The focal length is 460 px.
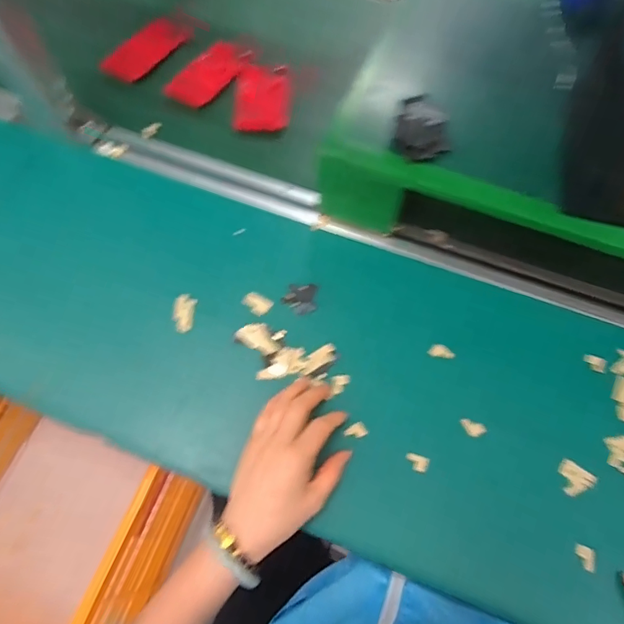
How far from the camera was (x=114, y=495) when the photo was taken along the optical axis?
1.056 m

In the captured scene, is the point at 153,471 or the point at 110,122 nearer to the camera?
the point at 110,122

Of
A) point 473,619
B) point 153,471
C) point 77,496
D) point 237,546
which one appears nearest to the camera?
point 237,546

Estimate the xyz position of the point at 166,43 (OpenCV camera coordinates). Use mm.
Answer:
(-204, -377, 644)

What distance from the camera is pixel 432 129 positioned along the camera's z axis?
1.382 ft

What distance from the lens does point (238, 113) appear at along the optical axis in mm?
579

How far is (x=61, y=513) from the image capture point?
1002 mm

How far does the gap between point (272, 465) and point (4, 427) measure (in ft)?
2.987

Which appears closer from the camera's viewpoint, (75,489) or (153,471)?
(153,471)

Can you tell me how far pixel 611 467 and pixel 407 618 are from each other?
0.757 ft

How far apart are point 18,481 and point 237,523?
91.2cm

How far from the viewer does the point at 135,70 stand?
615 millimetres

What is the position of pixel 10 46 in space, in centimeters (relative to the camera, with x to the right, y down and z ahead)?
(-32.2, -28.3, 48.9)

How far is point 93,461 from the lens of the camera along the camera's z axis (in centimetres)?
109.4

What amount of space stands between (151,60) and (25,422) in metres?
0.860

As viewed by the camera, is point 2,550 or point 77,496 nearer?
point 2,550

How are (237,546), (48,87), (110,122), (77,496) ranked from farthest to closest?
(77,496)
(110,122)
(48,87)
(237,546)

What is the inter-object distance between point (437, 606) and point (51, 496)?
3.075 ft

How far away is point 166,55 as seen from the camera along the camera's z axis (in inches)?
25.39

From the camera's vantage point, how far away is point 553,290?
0.510 meters

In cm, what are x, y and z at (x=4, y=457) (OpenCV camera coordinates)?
(-69.2, 32.7, 102.9)

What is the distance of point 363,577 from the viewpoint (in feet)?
1.402

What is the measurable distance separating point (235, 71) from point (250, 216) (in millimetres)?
350
